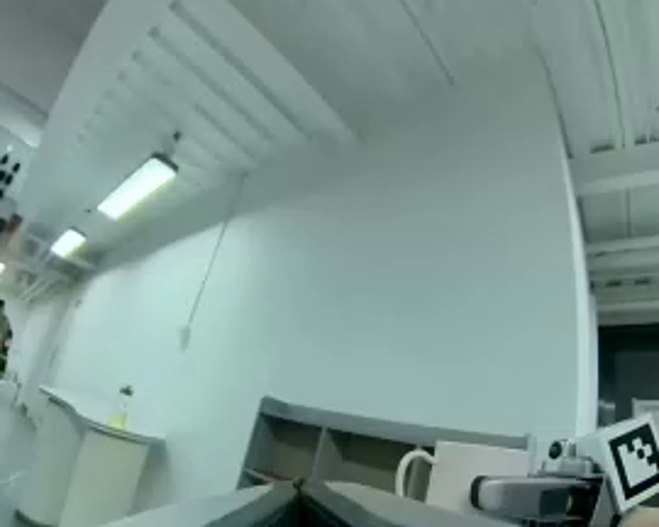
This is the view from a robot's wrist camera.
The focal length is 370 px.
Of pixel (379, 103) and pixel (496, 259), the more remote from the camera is pixel (379, 103).
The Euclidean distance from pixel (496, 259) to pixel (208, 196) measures 2.4m.
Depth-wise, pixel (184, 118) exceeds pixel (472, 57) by 0.7m.
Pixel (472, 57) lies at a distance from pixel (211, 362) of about 1.9m.
